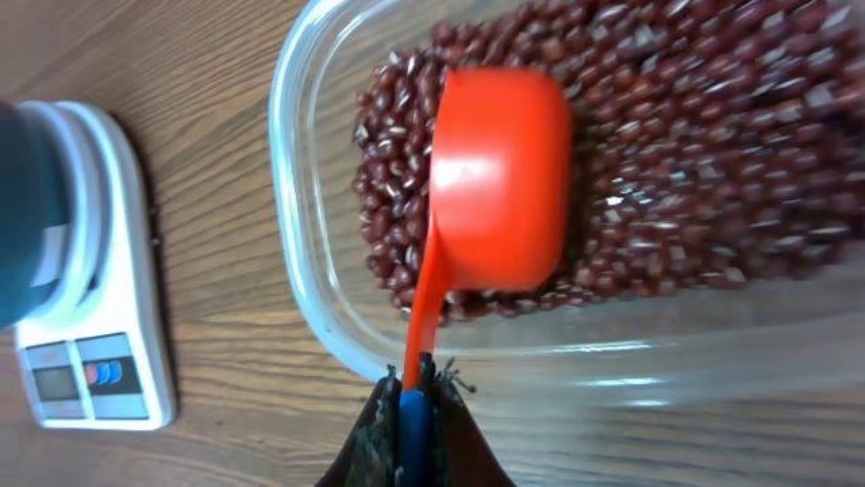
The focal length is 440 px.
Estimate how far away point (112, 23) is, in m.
0.305
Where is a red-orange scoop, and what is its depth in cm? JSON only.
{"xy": [503, 123], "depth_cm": 10.0}
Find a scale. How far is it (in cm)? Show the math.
Location: (88, 337)
Edge pixels: (60, 103), (102, 427)
Size in pixels = sqrt((102 - 60)^2 + (427 - 103)^2) = 327 px
Physical size: about 21.0 cm
Distance from the camera = focal length * physical size / size in pixels = 440 * 21.0 / 327 = 28.3 cm
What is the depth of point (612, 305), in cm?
15.6
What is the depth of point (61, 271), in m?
0.254
